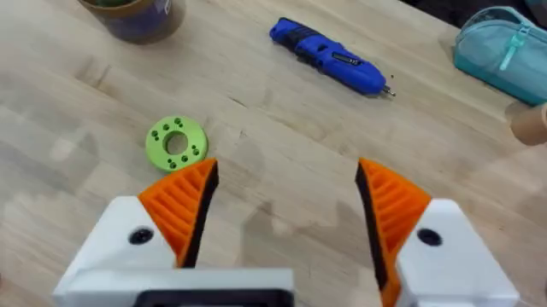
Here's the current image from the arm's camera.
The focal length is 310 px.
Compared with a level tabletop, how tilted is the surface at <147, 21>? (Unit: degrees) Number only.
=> 87
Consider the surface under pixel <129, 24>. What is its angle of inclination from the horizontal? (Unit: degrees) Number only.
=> 86
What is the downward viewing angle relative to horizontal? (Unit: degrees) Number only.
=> 77
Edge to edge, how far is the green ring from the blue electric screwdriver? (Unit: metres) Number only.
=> 0.189
